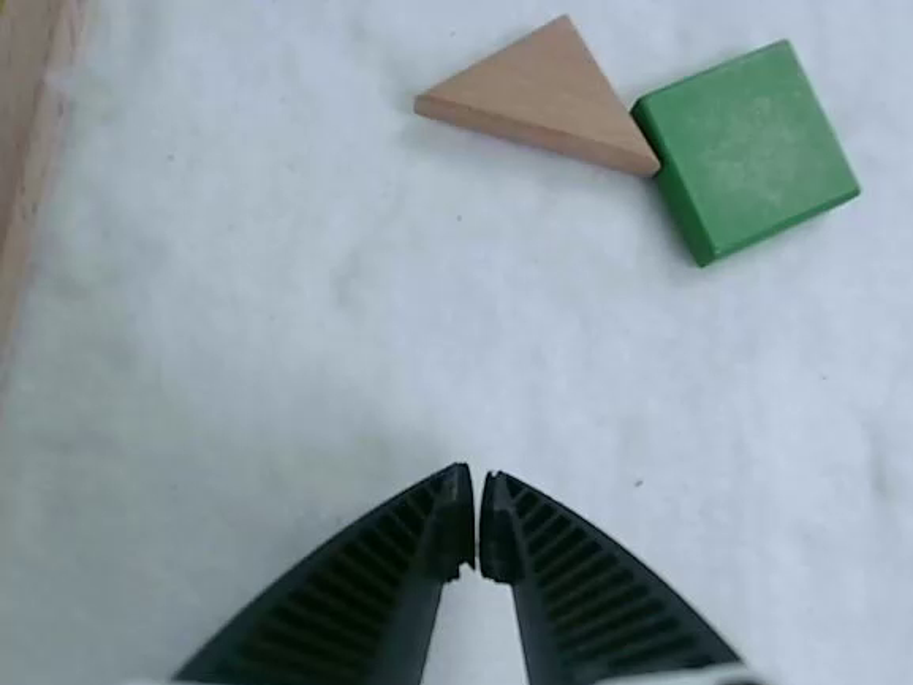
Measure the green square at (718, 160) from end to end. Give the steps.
Physical size ≈ 3.6 cm
Edge pixels: (660, 187), (823, 112)
Apparent size = √((823 − 660)² + (187 − 112)²) = 179 px
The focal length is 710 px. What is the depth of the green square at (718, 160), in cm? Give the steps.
Distance from the camera = focal length × physical size / apparent size = 710 × 3.6 / 179 = 14.3 cm
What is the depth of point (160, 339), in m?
0.13
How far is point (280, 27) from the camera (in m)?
0.14
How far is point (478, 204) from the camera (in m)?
0.14
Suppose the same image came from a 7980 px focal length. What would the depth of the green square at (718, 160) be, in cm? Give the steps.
Distance from the camera = focal length × physical size / apparent size = 7980 × 3.6 / 179 = 160.5 cm
